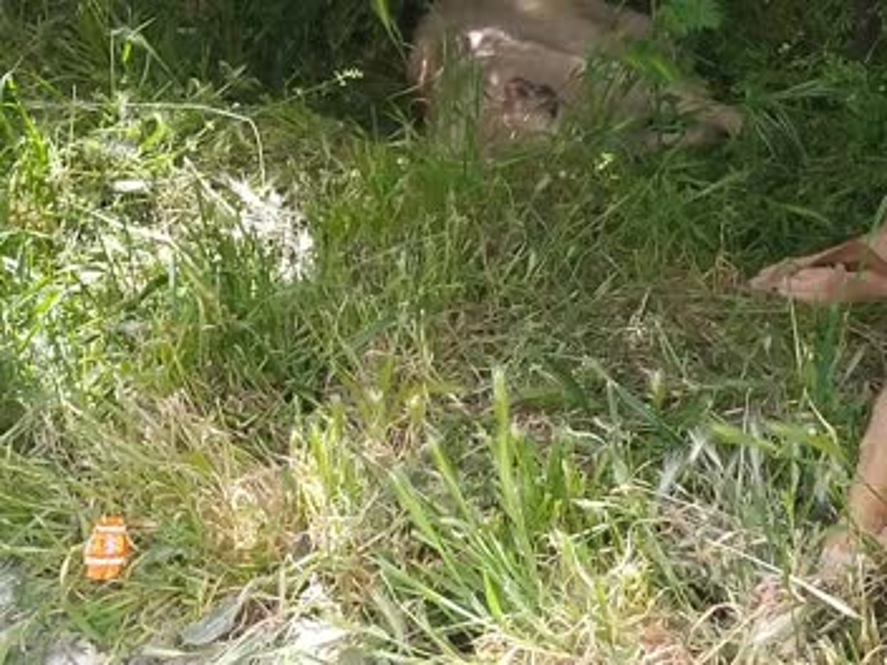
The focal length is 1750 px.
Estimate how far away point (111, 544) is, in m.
4.035
